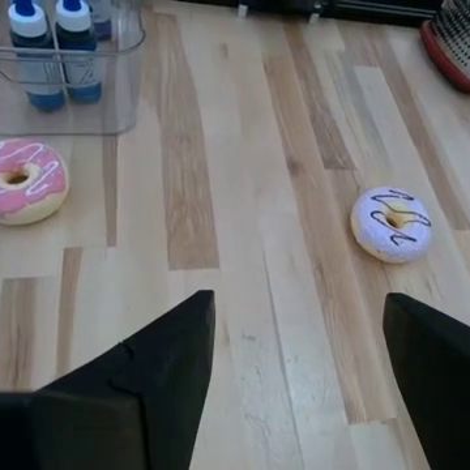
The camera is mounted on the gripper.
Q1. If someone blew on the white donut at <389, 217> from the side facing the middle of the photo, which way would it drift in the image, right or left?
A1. right

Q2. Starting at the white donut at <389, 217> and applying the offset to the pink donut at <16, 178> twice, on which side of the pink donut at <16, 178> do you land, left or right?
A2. left

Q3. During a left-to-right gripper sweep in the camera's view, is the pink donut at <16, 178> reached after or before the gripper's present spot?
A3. before

